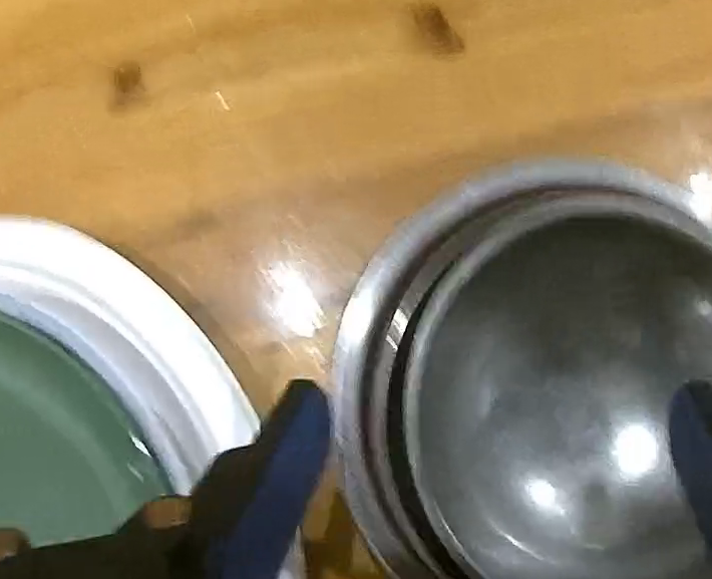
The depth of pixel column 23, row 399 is 17.8 cm.
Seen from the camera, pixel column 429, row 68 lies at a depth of 24.7 cm.
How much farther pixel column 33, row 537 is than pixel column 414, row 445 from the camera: 3.4 cm.
